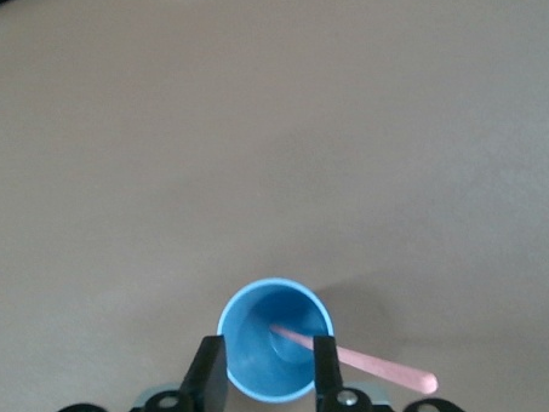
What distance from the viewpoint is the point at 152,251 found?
453mm

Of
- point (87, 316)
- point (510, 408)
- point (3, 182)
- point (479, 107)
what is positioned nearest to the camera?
point (510, 408)

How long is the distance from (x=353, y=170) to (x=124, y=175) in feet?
0.748

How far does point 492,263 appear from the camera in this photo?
0.388 m

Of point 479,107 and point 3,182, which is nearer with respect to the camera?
point 479,107

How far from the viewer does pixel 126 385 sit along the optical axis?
428 mm

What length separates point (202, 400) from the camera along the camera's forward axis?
0.128 meters

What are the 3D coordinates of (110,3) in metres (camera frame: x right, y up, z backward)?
(-0.185, 0.231, -0.532)

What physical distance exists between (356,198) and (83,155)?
11.20 inches

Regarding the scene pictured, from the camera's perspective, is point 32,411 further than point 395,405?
Yes

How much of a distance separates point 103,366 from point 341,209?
0.258 metres

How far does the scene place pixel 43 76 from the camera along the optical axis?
1.727 ft

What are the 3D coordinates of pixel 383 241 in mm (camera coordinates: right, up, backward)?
(96, -31, -411)

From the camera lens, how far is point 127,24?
52.0 cm

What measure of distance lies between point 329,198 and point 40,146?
0.312m

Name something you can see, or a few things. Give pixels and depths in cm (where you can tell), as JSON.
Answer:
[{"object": "cup", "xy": [253, 328], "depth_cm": 38.3}, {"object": "chopstick", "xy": [381, 366]}]

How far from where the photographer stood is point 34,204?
49.1cm

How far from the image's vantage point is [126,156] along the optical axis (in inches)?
18.96
